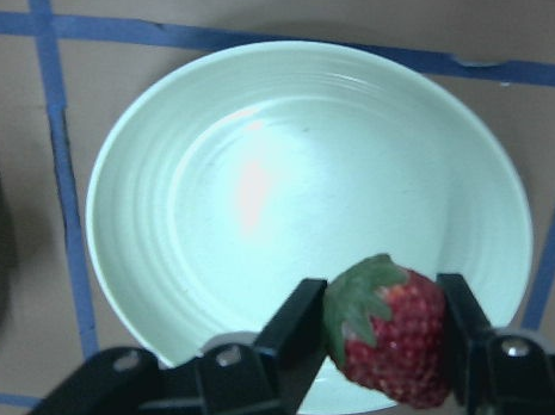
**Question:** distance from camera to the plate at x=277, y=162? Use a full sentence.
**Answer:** The z-distance from the camera to the plate at x=277, y=162 is 250 millimetres.

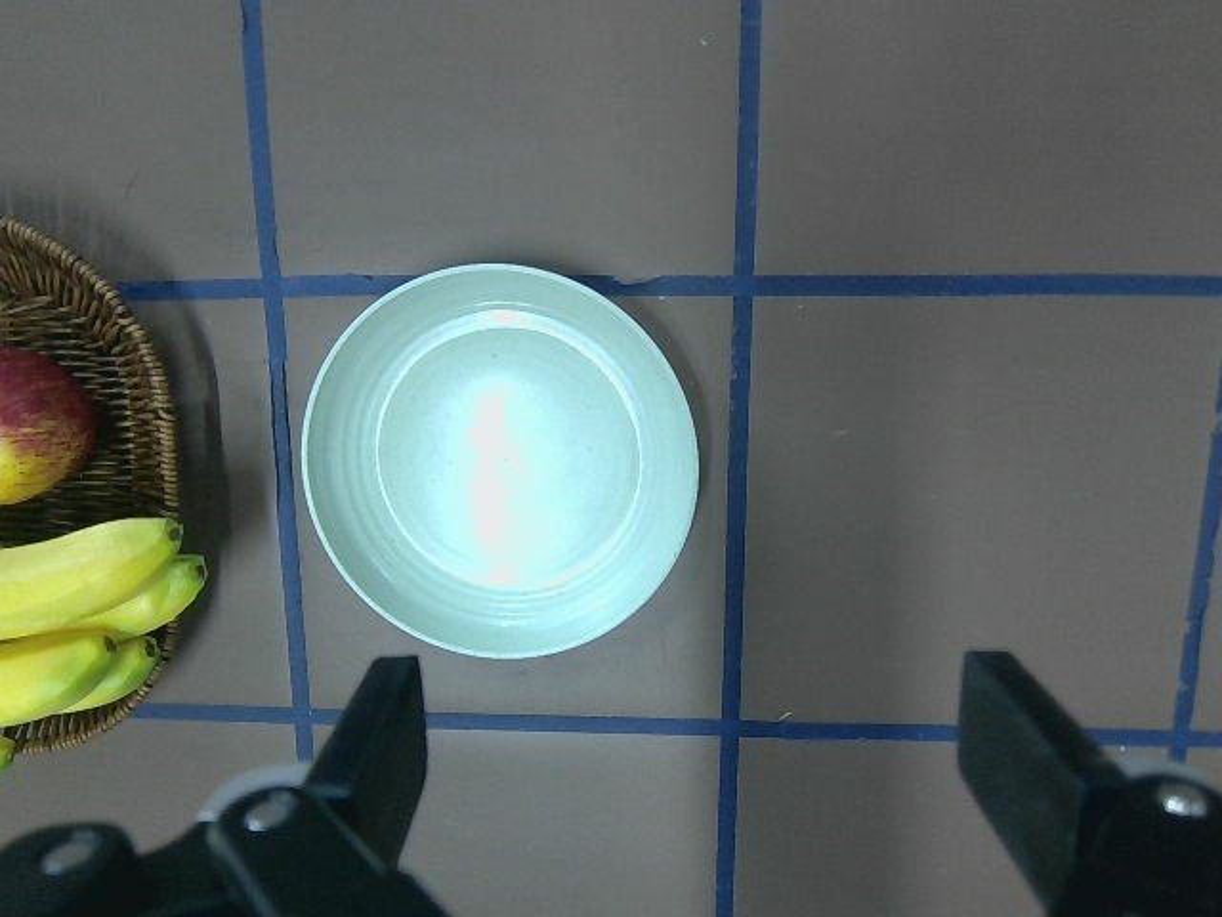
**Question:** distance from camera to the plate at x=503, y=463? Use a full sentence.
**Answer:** The z-distance from the camera to the plate at x=503, y=463 is 455 millimetres.

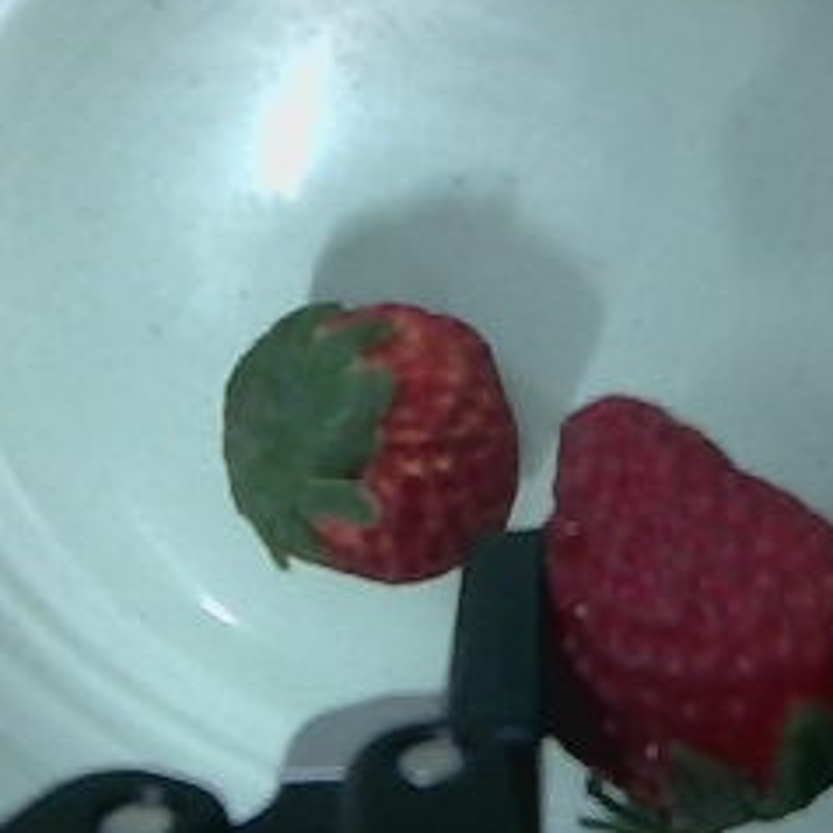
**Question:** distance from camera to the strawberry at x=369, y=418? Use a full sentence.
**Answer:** The z-distance from the camera to the strawberry at x=369, y=418 is 169 millimetres.

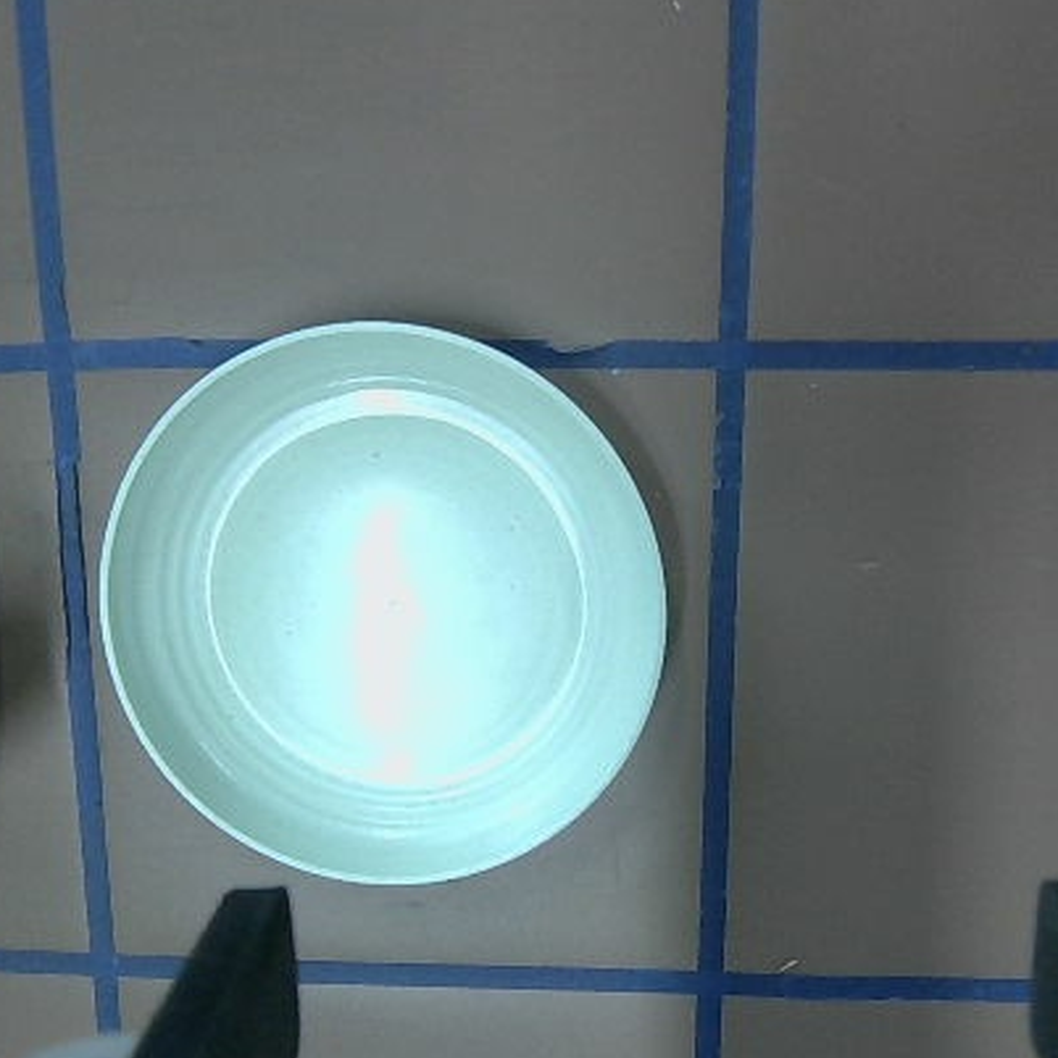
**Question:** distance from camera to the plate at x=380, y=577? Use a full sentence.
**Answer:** The z-distance from the camera to the plate at x=380, y=577 is 438 millimetres.

